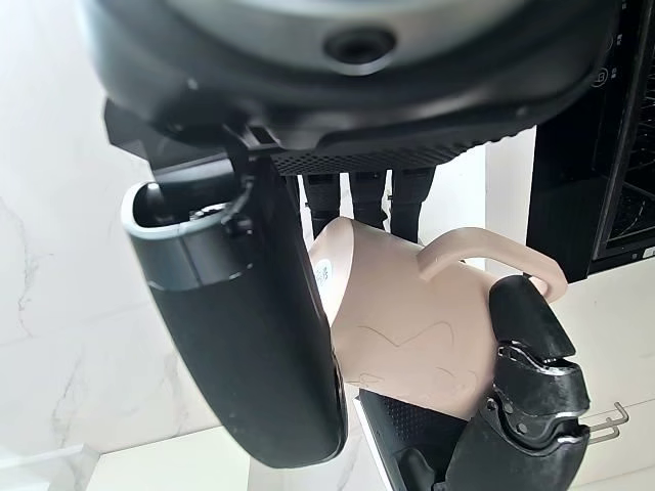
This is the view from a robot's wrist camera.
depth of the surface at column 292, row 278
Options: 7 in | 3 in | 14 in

3 in

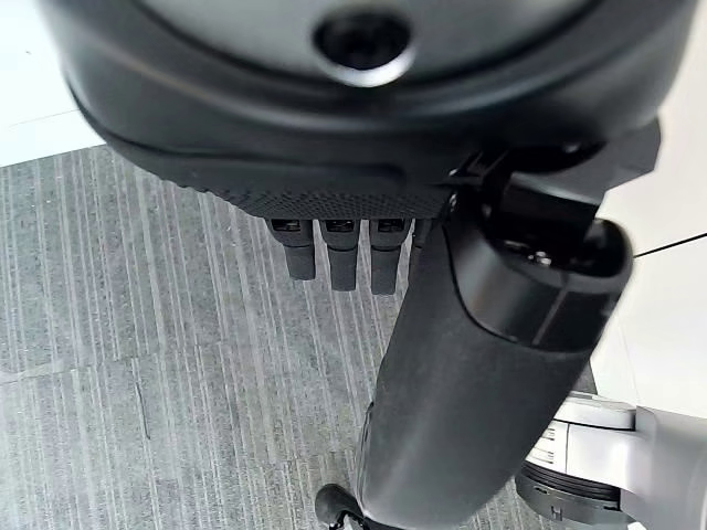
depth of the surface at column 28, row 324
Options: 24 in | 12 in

24 in

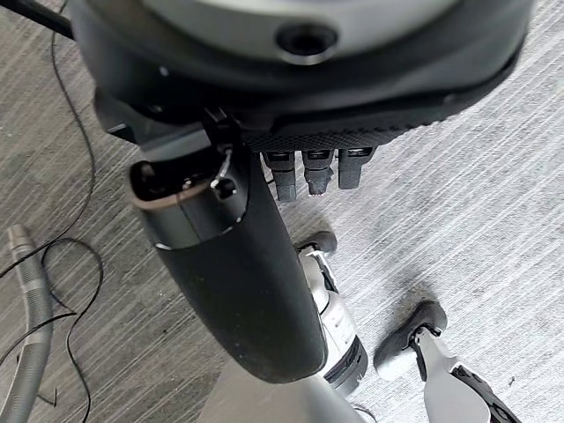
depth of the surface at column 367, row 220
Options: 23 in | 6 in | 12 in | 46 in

23 in

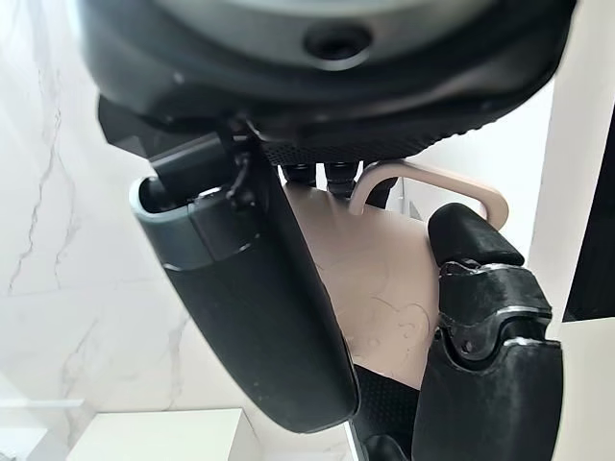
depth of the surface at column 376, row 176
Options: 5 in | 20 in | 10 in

5 in

